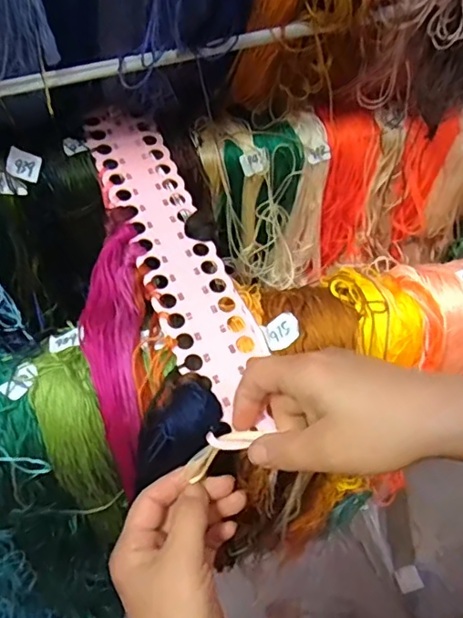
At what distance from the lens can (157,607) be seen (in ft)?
0.97

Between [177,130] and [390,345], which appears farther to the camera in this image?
[177,130]

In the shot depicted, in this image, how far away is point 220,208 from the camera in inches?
18.63

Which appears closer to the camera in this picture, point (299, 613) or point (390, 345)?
point (390, 345)

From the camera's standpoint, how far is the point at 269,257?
503 mm

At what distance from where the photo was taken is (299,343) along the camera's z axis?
358 millimetres

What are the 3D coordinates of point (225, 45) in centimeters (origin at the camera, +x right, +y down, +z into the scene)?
(-0.4, -17.2, 35.0)

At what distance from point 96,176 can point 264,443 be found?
243 millimetres

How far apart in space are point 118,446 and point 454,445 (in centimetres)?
19.9

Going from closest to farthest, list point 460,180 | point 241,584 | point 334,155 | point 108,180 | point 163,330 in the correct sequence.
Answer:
point 163,330 < point 108,180 < point 334,155 < point 460,180 < point 241,584

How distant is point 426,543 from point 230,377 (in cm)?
121.8

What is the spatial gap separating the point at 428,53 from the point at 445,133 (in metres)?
0.11

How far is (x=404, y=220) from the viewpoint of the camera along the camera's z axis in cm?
53.9

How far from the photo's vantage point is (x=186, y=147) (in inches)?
17.23

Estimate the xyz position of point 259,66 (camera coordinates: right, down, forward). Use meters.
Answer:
(0.021, -0.184, 0.408)

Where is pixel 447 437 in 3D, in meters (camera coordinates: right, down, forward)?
(0.102, 0.061, 0.259)

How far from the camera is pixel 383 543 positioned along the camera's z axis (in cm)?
127.3

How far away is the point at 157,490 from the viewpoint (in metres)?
0.34

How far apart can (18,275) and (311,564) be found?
103.5 cm

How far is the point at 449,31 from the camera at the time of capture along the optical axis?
1.240 ft

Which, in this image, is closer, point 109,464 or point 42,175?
point 109,464

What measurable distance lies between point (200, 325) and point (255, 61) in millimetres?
207

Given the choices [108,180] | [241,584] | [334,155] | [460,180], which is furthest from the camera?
[241,584]
